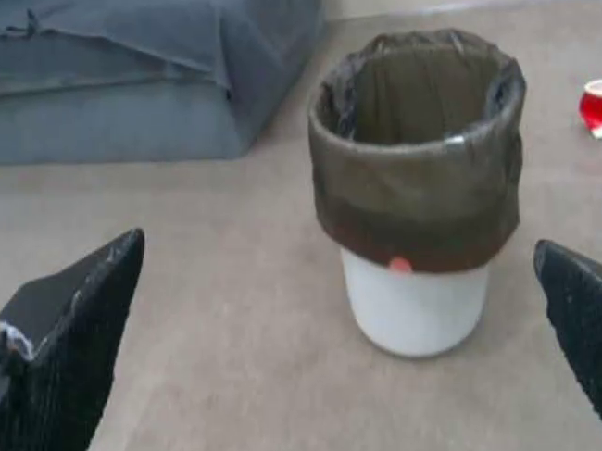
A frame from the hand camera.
Roughly how far is the point at <601, 187> from the point at <503, 144> in the actual scene? -> ~42.4 centimetres
What's the camera depth reading for the point at <163, 214>? -> ~98.3 centimetres
Depth-wise, the point at <181, 295> or the point at <507, 389>: which comes first? -> the point at <507, 389>
Depth reading at the point at <436, 132>? -> ~67.6 centimetres
If I'm looking through this camera, how far away is the point at <289, 35>? -> ~118.4 centimetres
Please report the distance between the lens and the point at <601, 187>. -> ~78.2 centimetres
Estimate depth: the point at <503, 144>. -> ~47.8 centimetres
Give me the direct distance from the point at <163, 214> to the point at <289, 35>. -> ~48.2 centimetres
